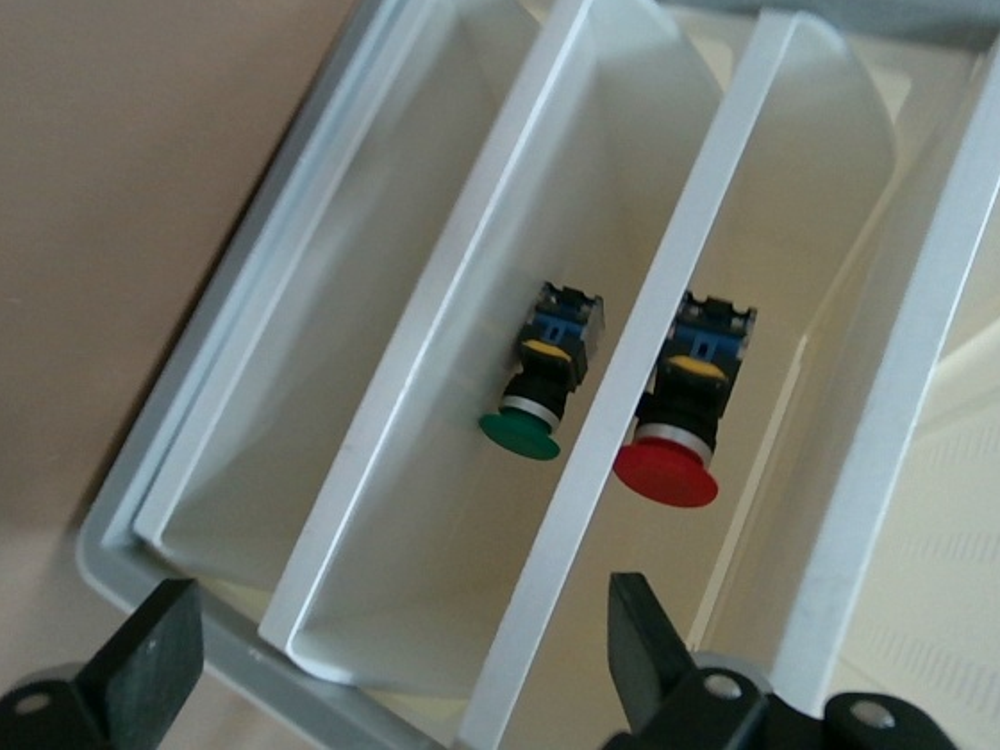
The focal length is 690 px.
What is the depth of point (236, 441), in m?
0.262
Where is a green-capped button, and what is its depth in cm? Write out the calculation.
Location: (525, 425)
Opposite edges: (484, 414), (557, 451)
Size in pixels = √((557 - 484)² + (451 - 414)²) = 82 px
Physical size ≈ 3.7 cm
Distance = focal length · physical size / size in pixels = 690 · 3.7 / 82 = 31.1 cm
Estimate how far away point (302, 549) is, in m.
0.213
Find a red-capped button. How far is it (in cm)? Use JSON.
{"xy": [668, 470], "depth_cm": 24.1}
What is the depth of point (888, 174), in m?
0.269
